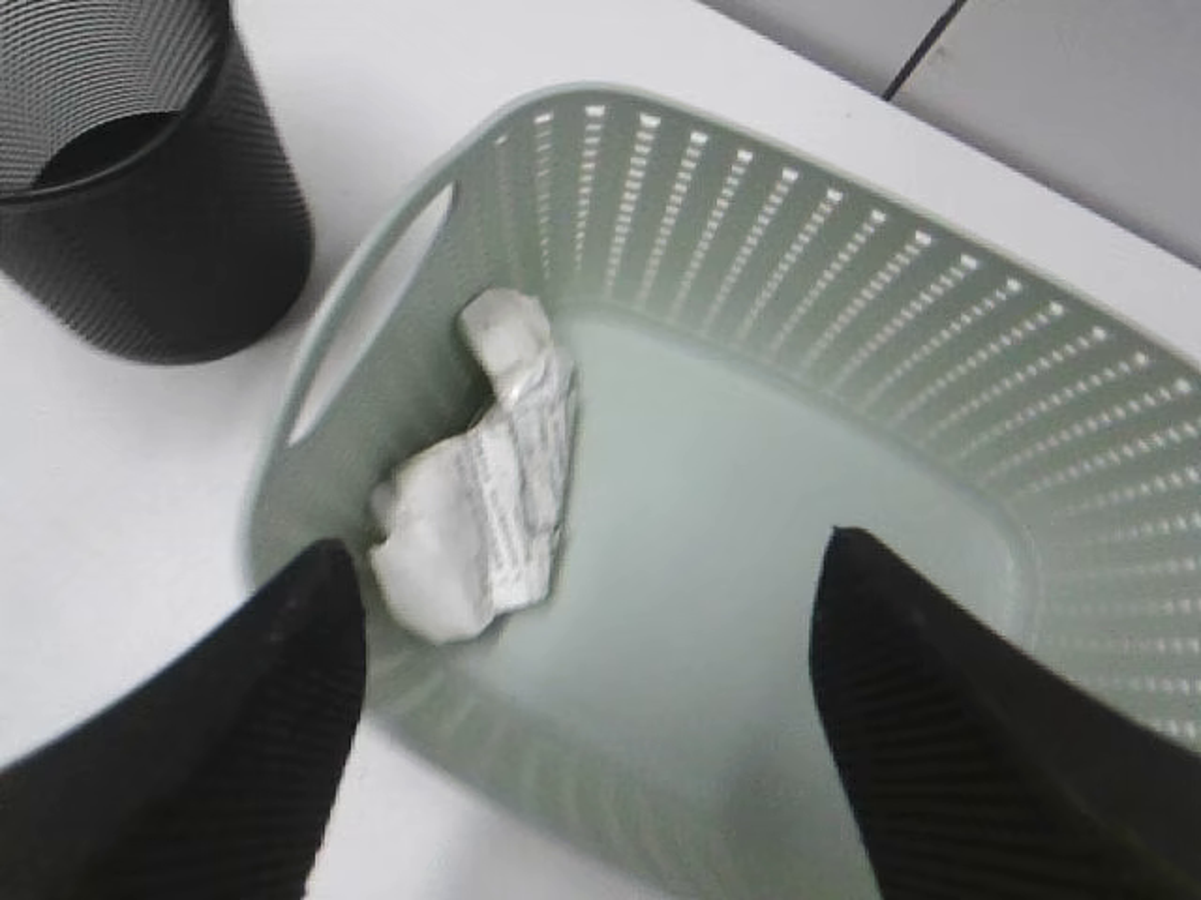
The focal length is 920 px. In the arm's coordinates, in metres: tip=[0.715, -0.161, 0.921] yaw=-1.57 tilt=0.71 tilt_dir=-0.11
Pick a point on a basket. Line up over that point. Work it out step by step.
Basket: at (789, 246)
Spot straight below the gripper: (540, 644)
Gap right in the picture ≈ 0.055 m
Gap up in the picture ≈ 0.090 m
Picture right, in the arm's axes = (cos(yaw), sin(yaw)) = (cos(-1.57), sin(-1.57)) = (0.001, -1.000)
Picture up, in the arm's axes = (-sin(yaw), cos(yaw)) = (1.000, 0.001)
Move = gap right · picture right + gap up · picture up = 0.055 · (0.001, -1.000) + 0.090 · (1.000, 0.001) = (0.090, -0.055) m
Target = tip + move = (0.715, -0.161) + (0.090, -0.055) = (0.805, -0.216) m
Distance to move = √(0.090² + (-0.055)²) = 0.105 m
Lined up to begin with (within 0.02 m)? 0.105 ≥ 0.02, so no
